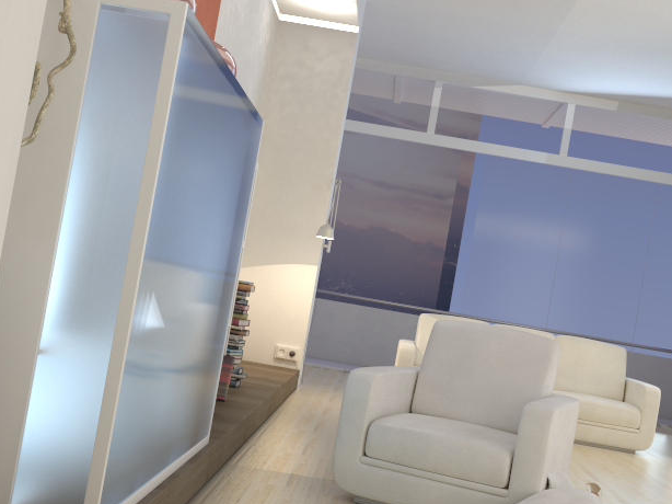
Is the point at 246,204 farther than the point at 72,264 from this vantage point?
Yes

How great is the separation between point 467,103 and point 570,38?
3.19 meters

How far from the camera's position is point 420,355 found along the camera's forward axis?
27.7 ft

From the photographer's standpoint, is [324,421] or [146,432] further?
[324,421]

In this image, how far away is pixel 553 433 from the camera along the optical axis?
12.9 feet

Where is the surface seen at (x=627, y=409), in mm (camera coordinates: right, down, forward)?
(2375, 1279, 7813)

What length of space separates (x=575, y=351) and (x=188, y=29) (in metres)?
6.55

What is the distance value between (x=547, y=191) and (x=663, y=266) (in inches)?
62.0

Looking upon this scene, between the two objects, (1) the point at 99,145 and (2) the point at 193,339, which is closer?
(1) the point at 99,145

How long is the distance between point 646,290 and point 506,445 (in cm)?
750

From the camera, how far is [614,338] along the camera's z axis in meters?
11.0

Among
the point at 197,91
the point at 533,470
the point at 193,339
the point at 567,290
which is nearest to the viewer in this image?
the point at 197,91

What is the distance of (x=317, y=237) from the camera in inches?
337

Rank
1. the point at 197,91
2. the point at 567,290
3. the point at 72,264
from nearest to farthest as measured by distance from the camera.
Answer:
1. the point at 72,264
2. the point at 197,91
3. the point at 567,290

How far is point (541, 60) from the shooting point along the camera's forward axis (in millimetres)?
9944

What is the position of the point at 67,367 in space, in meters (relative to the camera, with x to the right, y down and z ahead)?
(-0.68, 0.30, 2.49)

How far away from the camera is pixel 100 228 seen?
2.51 m

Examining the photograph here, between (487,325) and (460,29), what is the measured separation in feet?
17.3

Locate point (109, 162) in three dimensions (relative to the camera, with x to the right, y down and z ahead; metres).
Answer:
(-0.58, -0.23, 2.51)

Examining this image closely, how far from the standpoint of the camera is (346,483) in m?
4.19

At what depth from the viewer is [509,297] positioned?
36.2 feet

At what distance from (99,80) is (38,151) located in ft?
0.78

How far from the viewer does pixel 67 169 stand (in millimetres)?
2510
